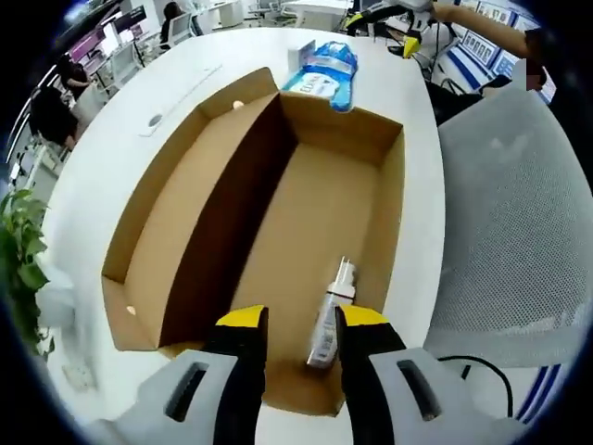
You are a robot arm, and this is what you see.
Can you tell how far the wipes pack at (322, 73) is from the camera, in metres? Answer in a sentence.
The wipes pack at (322, 73) has a depth from the camera of 0.309 metres.
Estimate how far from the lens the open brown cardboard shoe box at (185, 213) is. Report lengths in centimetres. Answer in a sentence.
The range from the camera to the open brown cardboard shoe box at (185, 213) is 15.1 centimetres.
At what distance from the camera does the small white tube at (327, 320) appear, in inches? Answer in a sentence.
The distance between the lens and the small white tube at (327, 320) is 6.8 inches.
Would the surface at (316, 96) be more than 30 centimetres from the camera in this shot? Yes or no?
No.
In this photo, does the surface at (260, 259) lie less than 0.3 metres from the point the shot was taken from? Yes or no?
Yes.
